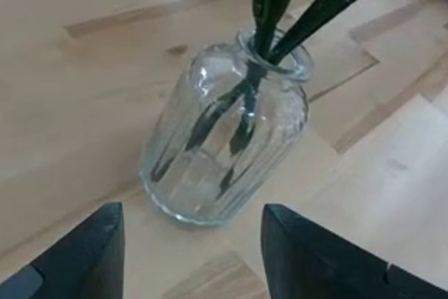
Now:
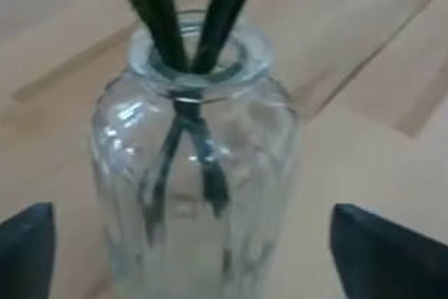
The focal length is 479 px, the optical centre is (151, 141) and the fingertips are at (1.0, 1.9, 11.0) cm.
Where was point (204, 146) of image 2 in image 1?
[251, 105]
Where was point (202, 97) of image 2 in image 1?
[265, 76]
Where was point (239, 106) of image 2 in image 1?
[281, 92]
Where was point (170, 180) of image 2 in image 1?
[222, 117]
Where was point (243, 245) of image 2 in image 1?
[240, 178]
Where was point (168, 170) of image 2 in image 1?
[225, 110]
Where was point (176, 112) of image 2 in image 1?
[246, 77]
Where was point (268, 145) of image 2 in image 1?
[286, 123]
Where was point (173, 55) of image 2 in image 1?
[261, 46]
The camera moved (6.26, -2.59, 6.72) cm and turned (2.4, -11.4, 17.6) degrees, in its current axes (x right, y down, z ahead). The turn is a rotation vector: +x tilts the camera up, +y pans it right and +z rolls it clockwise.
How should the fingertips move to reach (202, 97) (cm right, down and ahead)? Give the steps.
Match in image 1: (265, 76)
Lens distortion: small
Without the rotation = (265, 76) rotated by (-2.4, 11.4, -17.6) degrees = (345, 44)
Shift in x = 345 - 202 = 143 px
Pixels from centre = 345 - 151 = 194 px
Depth = (focal length * move right - pixels from centre * move ahead) / shift = (479 * 6.26 - 194 * 6.72) / 143 = (2998.54 - 1303.68) / 143 = 1694.86 / 143 = 11.9 cm
Right of the camera = (x - centre x) * depth / focal length = (202 - 151) * 11.9 / 479 = 1.3 cm
Down from the camera = (y - centre y) * depth / focal length = (97 - 141) * 11.9 / 479 = -1.1 cm
Offset = (right, down, depth) - fingertips = (1.3, -1.1, 11.9) - (1.0, 1.9, 11.0) = (0.3, -3.0, 0.9) cm
Between the fingers? no
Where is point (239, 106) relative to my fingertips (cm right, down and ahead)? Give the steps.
Match in image 1: (281, 92)
Lens distortion: small
Without the rotation = (281, 92) rotated by (-2.4, 11.4, -17.6) degrees = (368, 54)
Shift in x = 368 - 239 = 129 px
Pixels from centre = 368 - 151 = 217 px
Depth = (focal length * move right - pixels from centre * move ahead) / shift = (479 * 6.26 - 217 * 6.72) / 129 = (2998.54 - 1458.24) / 129 = 1540.3 / 129 = 11.9 cm
Right of the camera = (x - centre x) * depth / focal length = (239 - 151) * 11.9 / 479 = 2.2 cm
Down from the camera = (y - centre y) * depth / focal length = (106 - 141) * 11.9 / 479 = -0.9 cm
Offset = (right, down, depth) - fingertips = (2.2, -0.9, 11.9) - (1.0, 1.9, 11.0) = (1.2, -2.8, 0.9) cm
Between the fingers? no
